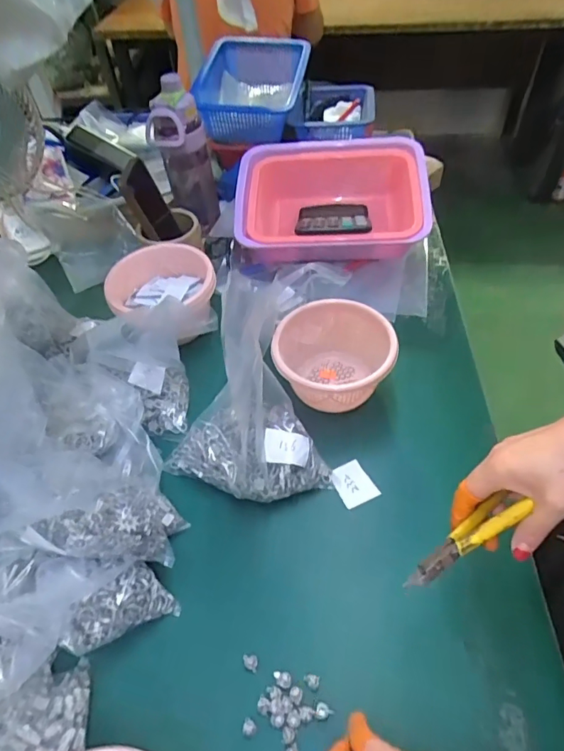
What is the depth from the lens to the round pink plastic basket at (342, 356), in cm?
62.3
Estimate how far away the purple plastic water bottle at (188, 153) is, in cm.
80.3
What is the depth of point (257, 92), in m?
0.889
